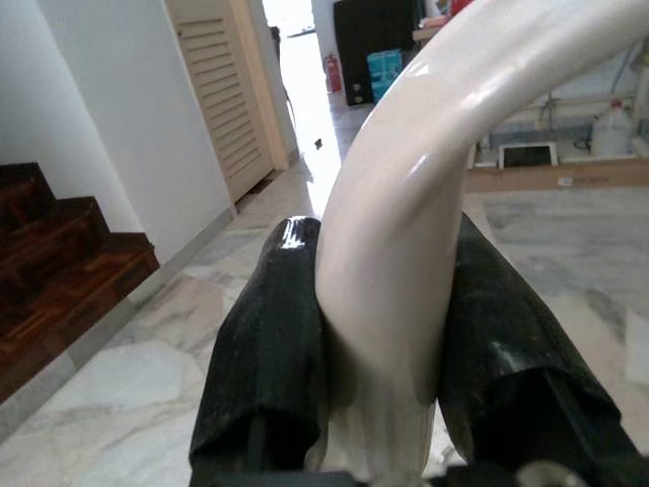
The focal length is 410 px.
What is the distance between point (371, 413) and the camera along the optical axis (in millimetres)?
70

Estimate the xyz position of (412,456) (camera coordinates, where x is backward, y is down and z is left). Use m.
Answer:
(-0.081, 0.044, -0.017)

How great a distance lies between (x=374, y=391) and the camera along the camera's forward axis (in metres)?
0.07

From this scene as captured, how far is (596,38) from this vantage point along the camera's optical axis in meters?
0.06

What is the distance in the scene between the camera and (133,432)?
3.374 ft

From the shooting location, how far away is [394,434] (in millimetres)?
74

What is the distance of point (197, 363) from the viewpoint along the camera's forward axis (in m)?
1.20

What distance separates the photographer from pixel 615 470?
0.239 feet

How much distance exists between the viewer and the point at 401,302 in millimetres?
57

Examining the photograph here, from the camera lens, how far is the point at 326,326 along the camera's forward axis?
6.3 centimetres

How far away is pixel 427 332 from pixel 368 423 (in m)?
0.02

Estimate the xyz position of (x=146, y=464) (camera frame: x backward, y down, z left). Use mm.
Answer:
(-945, 533, 419)

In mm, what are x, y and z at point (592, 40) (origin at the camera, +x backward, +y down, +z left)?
(-62, -29, -40)
